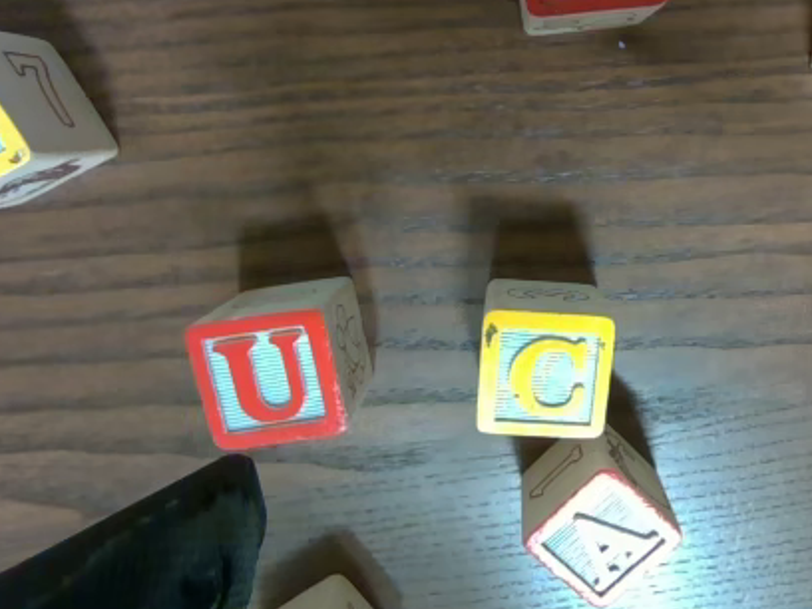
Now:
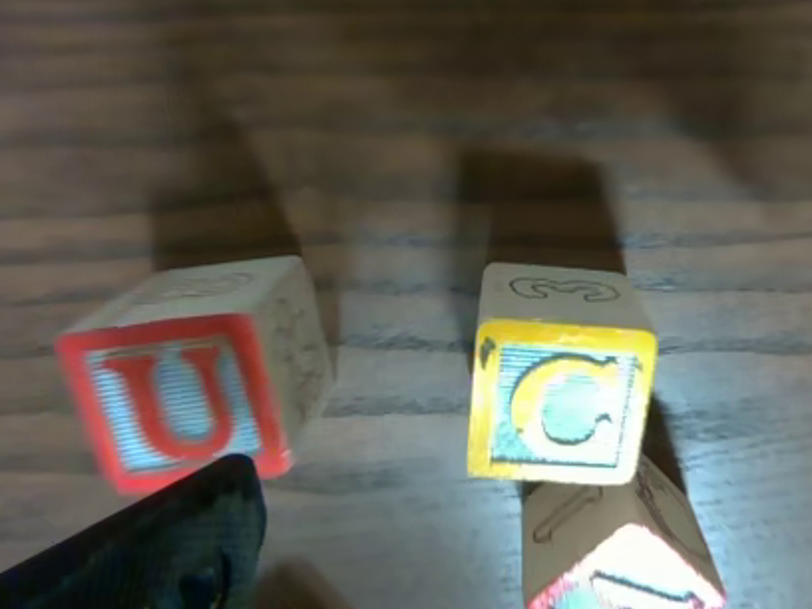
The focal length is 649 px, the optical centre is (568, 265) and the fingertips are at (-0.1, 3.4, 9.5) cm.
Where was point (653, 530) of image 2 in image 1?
[621, 478]
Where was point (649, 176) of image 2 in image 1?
[612, 210]
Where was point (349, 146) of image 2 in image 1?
[387, 193]
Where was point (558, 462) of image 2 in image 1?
[545, 421]
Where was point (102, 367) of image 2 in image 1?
[214, 351]
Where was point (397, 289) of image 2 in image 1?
[422, 301]
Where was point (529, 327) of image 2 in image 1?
[521, 316]
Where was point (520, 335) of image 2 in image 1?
[514, 322]
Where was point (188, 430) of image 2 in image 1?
[273, 399]
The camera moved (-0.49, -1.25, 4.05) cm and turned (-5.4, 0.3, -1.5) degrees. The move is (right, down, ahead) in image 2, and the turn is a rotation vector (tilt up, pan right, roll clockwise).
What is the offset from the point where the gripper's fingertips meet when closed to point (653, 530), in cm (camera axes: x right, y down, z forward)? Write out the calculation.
In image 1: (621, 478)
Lens distortion: small
Without the rotation = (621, 478) rotated by (5.4, -0.3, 1.5) degrees = (612, 413)
Shift in y = 413 − 530 = -117 px
Pixels from centre = 413 − 265 = 148 px
Depth = (focal length × move down − pixels from centre × move ahead) ÷ shift = (649 × (-1.25) − 148 × 4.05) ÷ (-117) = (-811.25 − 599.4) ÷ (-117) = -1410.65 ÷ (-117) = 12.1 cm
Right of the camera = (x − centre x) × depth ÷ focal length = (653 − 568) × 12.1 ÷ 649 = 1.6 cm
Down from the camera = (y − centre y) × depth ÷ focal length = (530 − 265) × 12.1 ÷ 649 = 4.9 cm
From the fingertips = (right, down, depth) − fingertips = (1.6, 4.9, 12.1) − (-0.1, 3.4, 9.5) = (1.7, 1.5, 2.6) cm
Would closing now pinch that exact spot? no
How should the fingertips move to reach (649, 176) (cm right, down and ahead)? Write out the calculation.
In image 1: (612, 210)
Lens distortion: small
Without the rotation = (612, 210) rotated by (5.4, -0.3, 1.5) degrees = (611, 149)
Shift in x = 611 − 649 = -38 px
Pixels from centre = 611 − 568 = 43 px
Depth = (focal length × move right − pixels from centre × move ahead) ÷ shift = (649 × (-0.49) − 43 × 4.05) ÷ (-38) = (-318.01 − 174.15) ÷ (-38) = -492.16 ÷ (-38) = 13.0 cm
Right of the camera = (x − centre x) × depth ÷ focal length = (649 − 568) × 13.0 ÷ 649 = 1.6 cm
Down from the camera = (y − centre y) × depth ÷ focal length = (176 − 265) × 13.0 ÷ 649 = -1.8 cm
From the fingertips = (right, down, depth) − fingertips = (1.6, -1.8, 13.0) − (-0.1, 3.4, 9.5) = (1.7, -5.2, 3.5) cm
Would closing now pinch that exact spot? no
